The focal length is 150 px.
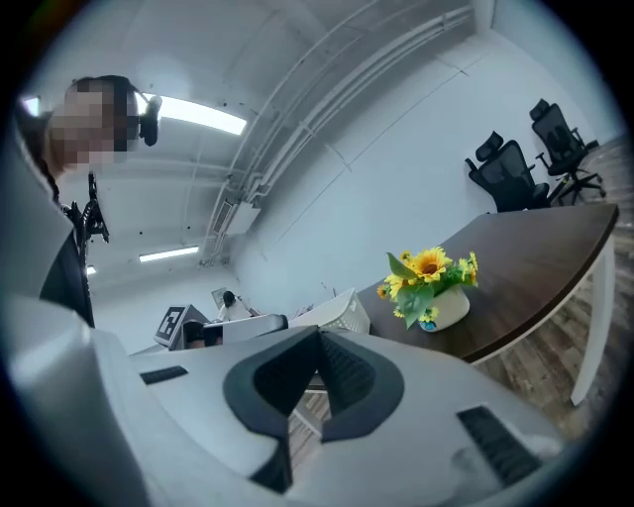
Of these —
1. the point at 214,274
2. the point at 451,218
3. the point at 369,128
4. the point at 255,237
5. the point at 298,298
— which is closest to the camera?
the point at 451,218

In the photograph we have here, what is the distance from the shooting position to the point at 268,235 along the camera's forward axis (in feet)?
10.137

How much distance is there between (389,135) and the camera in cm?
156.0

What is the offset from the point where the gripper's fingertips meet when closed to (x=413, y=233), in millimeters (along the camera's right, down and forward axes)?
(1183, -254, 1553)

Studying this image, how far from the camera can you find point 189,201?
2.218 meters

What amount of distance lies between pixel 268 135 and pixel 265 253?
2.335 meters

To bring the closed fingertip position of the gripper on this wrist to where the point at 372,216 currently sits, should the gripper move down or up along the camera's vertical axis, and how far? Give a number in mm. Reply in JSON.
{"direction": "up", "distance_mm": 496}

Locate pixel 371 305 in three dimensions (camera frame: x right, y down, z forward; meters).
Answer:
(0.250, 0.262, 0.651)

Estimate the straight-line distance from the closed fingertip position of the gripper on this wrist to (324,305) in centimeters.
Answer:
52.3

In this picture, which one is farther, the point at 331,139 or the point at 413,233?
the point at 331,139

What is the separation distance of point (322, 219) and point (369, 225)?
2.440 ft

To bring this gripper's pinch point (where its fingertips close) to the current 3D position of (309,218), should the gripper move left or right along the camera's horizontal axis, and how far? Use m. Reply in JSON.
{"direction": "left", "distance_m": 0.141}

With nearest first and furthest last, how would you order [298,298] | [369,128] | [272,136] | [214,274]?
[369,128] < [272,136] < [298,298] < [214,274]

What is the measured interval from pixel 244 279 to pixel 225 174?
2.890 m

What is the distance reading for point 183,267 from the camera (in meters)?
3.246

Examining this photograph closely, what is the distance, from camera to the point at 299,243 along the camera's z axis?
2663 millimetres

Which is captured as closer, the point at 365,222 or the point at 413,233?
the point at 413,233

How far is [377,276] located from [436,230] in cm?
97.4

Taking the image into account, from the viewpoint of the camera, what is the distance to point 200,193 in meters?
2.264

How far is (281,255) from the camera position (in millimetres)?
2974

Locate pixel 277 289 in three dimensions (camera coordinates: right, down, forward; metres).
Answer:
(-0.911, 0.907, 3.234)

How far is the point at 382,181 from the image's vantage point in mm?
1747

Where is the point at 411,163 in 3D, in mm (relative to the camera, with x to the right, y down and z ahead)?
(1141, -1049, 1509)

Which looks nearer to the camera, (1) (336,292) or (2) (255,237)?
(1) (336,292)

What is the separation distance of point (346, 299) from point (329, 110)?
2.215 metres

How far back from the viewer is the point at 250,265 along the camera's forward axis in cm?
371.9

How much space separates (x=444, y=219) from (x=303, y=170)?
2.193 meters
